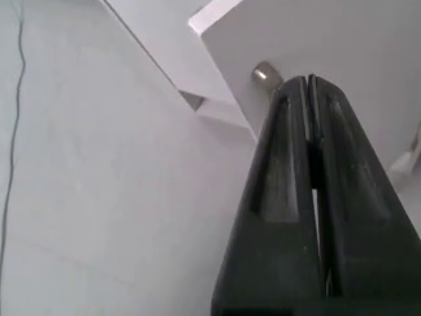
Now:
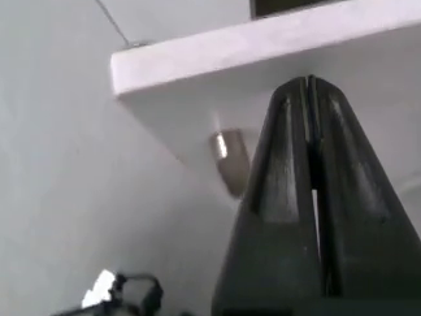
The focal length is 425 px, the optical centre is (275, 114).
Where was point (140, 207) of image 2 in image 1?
[200, 219]
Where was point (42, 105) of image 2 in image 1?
[105, 150]
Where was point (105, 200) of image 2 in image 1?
[169, 219]
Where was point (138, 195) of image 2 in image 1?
[196, 209]
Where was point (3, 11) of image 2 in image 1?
[63, 81]
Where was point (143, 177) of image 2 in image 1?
[198, 193]
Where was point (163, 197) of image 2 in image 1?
[217, 206]
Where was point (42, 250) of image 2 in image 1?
[122, 272]
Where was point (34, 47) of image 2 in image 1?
[92, 104]
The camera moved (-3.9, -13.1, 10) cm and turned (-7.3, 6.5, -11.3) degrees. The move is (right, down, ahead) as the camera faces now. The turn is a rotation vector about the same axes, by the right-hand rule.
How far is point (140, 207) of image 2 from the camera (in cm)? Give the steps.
Match in image 1: (200, 219)
Lens distortion: small
Without the rotation = (200, 219) rotated by (7.3, -6.5, 11.3) degrees = (137, 144)
Parallax in y = 144 - 207 = -63 px
Pixels from centre = 144 - 114 = 30 px
Depth = (focal length * move down - pixels from centre * move ahead) / parallax = (425 * (-13.1) - 30 * 10) / (-63) = (-5567.5 - 300) / (-63) = -5867.5 / (-63) = 93.1 cm
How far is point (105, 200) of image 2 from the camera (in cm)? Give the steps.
Match in image 1: (169, 219)
Lens distortion: small
Without the rotation = (169, 219) rotated by (7.3, -6.5, 11.3) degrees = (105, 138)
Parallax in y = 138 - 200 = -62 px
Pixels from centre = 138 - 114 = 24 px
Depth = (focal length * move down - pixels from centre * move ahead) / parallax = (425 * (-13.1) - 24 * 10) / (-62) = (-5567.5 - 240) / (-62) = -5807.5 / (-62) = 93.7 cm
